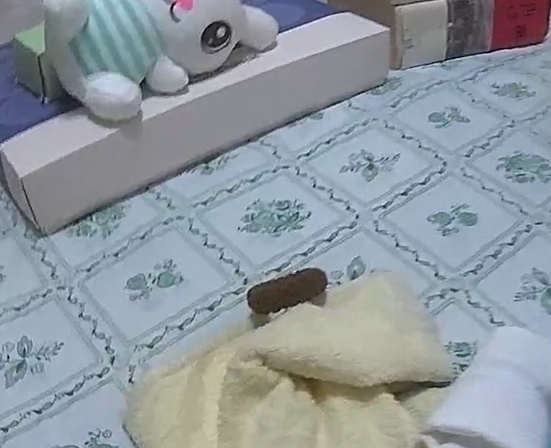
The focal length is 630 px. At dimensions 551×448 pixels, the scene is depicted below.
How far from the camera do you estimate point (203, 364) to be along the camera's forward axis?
306mm

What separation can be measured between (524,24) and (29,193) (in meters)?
0.55

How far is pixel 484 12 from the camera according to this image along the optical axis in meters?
0.62

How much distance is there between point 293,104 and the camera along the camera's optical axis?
0.53 m

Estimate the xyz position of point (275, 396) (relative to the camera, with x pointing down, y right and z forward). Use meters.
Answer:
(0.082, 0.000, 0.294)

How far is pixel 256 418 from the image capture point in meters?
0.29

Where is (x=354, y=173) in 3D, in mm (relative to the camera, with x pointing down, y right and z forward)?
(-39, 60, 480)

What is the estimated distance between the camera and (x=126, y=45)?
43.5 cm

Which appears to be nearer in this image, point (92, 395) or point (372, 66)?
point (92, 395)

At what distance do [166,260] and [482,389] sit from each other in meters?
0.23

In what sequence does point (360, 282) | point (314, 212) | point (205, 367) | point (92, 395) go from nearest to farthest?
point (205, 367) < point (92, 395) < point (360, 282) < point (314, 212)

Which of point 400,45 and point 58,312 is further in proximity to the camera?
point 400,45

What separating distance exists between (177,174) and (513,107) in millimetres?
309

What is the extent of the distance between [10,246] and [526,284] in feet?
1.20

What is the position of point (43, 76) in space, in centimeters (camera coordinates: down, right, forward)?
(-12.1, -18.1, 46.5)

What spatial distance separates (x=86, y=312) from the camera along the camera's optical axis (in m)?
0.39

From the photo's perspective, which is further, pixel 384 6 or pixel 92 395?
pixel 384 6

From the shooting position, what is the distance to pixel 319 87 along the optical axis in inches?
21.11

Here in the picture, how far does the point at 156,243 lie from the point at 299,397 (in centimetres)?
17.7

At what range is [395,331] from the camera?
0.32 metres

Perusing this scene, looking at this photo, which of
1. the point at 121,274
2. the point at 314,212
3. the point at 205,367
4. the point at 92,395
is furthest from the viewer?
the point at 314,212

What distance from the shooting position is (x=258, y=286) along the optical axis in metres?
0.36

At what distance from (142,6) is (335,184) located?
7.69 inches
